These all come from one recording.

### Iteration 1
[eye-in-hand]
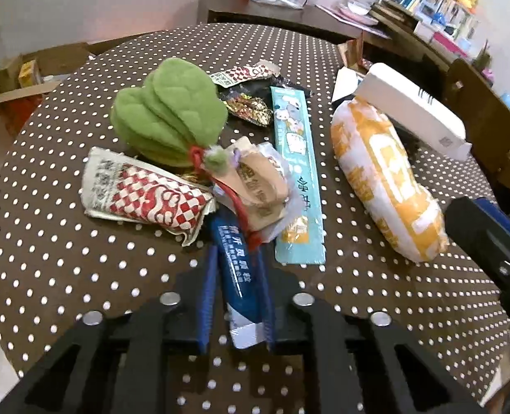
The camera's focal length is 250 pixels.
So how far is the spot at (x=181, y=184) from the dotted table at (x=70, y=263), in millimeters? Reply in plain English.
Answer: Looks like 77 mm.
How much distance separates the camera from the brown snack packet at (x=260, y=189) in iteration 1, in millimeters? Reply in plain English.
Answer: The depth is 133 mm.
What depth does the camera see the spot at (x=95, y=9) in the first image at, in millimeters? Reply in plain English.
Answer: I'd say 656 mm.

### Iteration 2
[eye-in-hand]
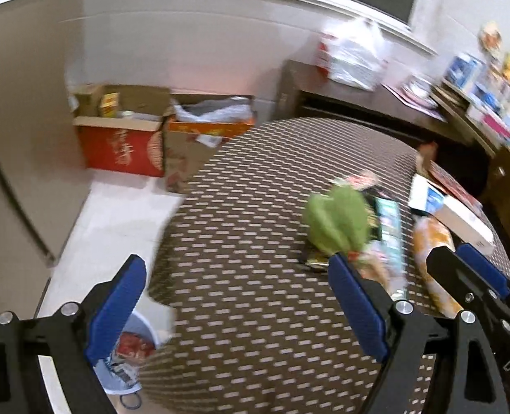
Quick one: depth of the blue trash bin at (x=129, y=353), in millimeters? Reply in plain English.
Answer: It's about 630 mm away.

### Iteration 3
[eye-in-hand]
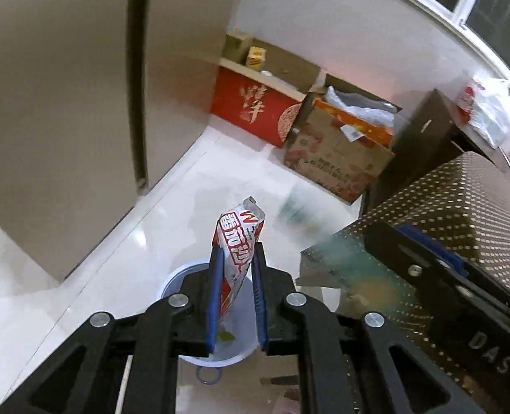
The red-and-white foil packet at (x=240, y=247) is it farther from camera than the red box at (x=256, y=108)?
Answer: nope
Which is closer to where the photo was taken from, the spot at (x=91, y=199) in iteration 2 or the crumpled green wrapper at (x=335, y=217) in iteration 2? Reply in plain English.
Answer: Looks like the crumpled green wrapper at (x=335, y=217) in iteration 2.
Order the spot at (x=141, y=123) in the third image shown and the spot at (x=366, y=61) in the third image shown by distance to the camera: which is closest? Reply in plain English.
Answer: The spot at (x=141, y=123) in the third image shown is closest.
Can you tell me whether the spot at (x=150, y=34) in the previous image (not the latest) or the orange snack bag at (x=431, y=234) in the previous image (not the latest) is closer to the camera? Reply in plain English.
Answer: The orange snack bag at (x=431, y=234) in the previous image (not the latest) is closer.
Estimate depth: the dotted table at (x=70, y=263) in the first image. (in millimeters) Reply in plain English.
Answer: It's about 108 mm away.
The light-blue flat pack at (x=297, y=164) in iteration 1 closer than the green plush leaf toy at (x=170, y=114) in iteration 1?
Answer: nope
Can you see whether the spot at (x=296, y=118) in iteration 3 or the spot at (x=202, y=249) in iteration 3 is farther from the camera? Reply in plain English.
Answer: The spot at (x=296, y=118) in iteration 3 is the farther one.
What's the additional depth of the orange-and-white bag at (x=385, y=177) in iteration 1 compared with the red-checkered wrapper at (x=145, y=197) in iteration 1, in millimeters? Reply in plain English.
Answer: by 22 mm
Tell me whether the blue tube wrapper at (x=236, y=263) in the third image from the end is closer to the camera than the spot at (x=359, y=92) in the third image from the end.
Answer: yep
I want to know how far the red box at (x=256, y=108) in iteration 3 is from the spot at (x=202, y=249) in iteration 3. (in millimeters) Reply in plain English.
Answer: approx 679 mm
